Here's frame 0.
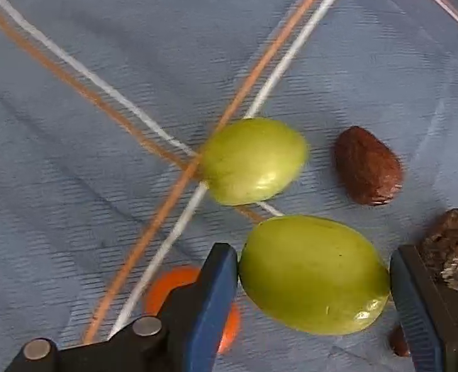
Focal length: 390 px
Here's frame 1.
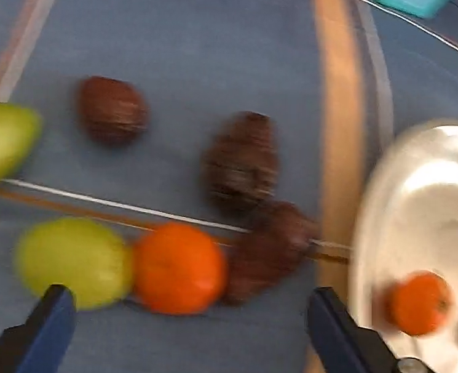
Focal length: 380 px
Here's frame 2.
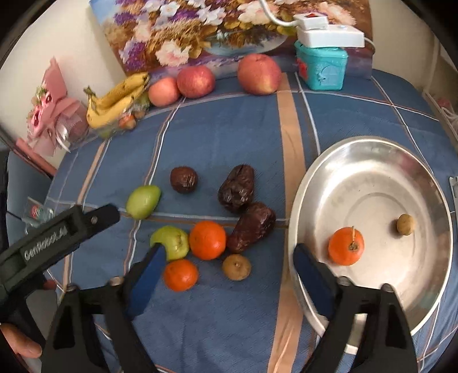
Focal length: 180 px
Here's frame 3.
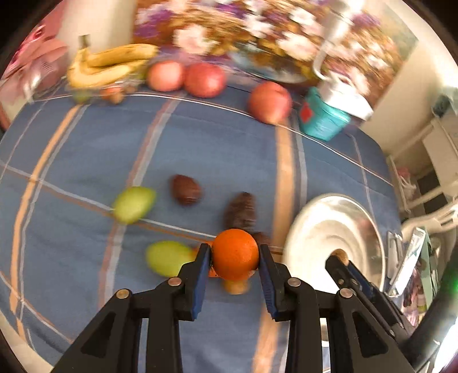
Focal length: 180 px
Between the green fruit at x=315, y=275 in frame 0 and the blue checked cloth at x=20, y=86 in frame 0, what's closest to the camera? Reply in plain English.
The green fruit at x=315, y=275 in frame 0 and the blue checked cloth at x=20, y=86 in frame 0 differ in depth, and the closer of them is the green fruit.

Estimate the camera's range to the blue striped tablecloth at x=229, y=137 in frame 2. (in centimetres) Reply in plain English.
The blue striped tablecloth at x=229, y=137 in frame 2 is at a depth of 23.0 cm.

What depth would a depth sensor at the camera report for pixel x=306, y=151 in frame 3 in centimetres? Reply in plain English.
The camera's distance to pixel x=306, y=151 in frame 3 comes out to 28.6 cm.

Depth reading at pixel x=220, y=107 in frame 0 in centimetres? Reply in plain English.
Looking through the camera, pixel x=220, y=107 in frame 0 is about 19.2 cm away.

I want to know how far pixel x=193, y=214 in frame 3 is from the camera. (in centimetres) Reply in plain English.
Looking through the camera, pixel x=193, y=214 in frame 3 is about 20.6 cm away.

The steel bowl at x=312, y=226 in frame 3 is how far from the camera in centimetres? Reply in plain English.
The depth at the steel bowl at x=312, y=226 in frame 3 is 23.5 cm.

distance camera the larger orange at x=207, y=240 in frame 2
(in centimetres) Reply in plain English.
In camera coordinates, the larger orange at x=207, y=240 in frame 2 has a depth of 15.6 cm.

